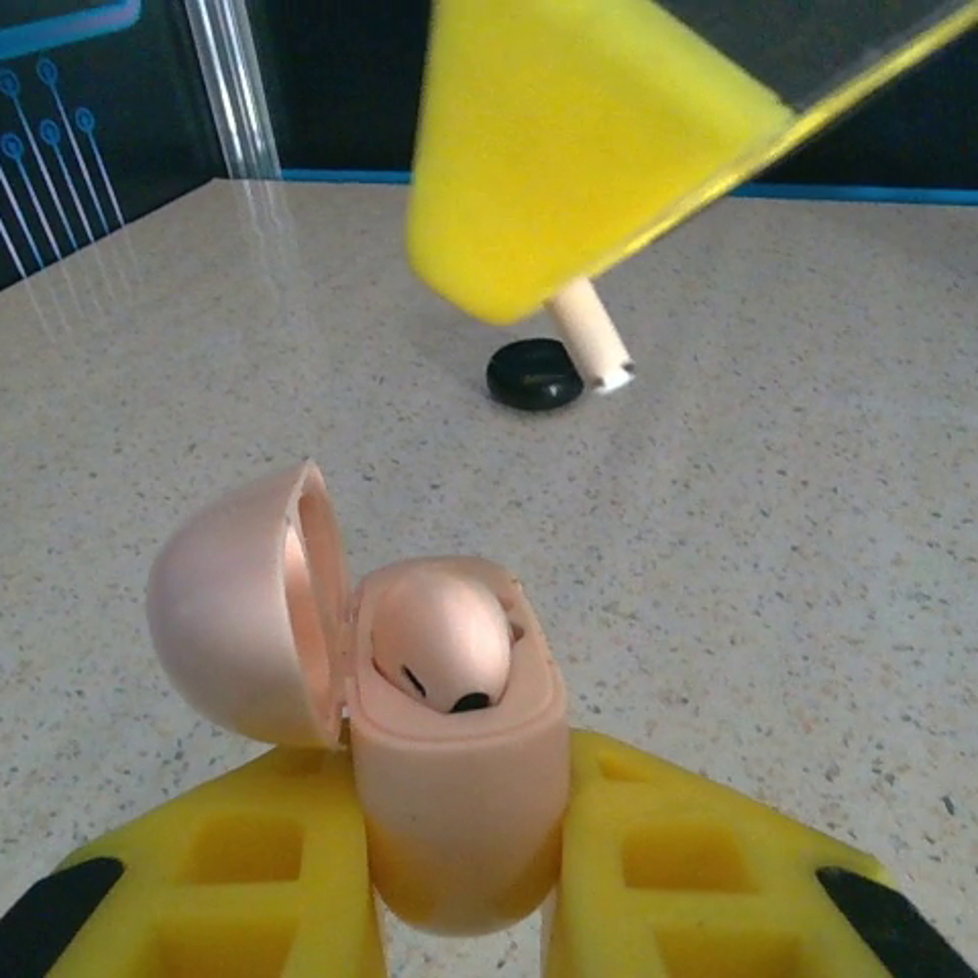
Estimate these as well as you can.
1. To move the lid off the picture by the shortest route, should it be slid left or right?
left
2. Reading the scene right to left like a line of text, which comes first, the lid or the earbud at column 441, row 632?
the earbud
